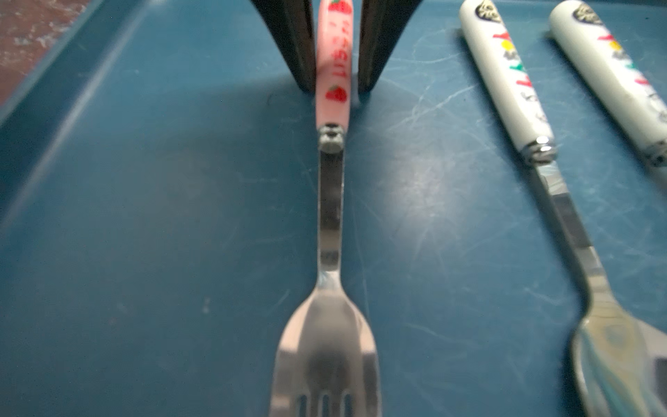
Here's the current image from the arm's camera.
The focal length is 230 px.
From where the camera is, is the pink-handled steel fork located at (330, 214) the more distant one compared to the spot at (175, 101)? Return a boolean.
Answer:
false
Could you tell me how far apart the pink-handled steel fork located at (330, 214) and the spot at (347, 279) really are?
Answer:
0.017 m
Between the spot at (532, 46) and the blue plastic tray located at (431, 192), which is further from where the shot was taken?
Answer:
the spot at (532, 46)
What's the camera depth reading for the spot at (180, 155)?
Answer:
0.080 m
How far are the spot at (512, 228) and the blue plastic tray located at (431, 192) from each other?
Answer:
0.026 m
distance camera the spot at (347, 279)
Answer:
0.064 m
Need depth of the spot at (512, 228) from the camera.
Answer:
0.072 m
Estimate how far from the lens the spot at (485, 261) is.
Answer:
0.067 m
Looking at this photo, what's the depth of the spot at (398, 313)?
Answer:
0.061 m
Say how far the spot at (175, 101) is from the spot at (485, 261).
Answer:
0.120 m
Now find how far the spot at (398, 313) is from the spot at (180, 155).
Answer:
0.084 m
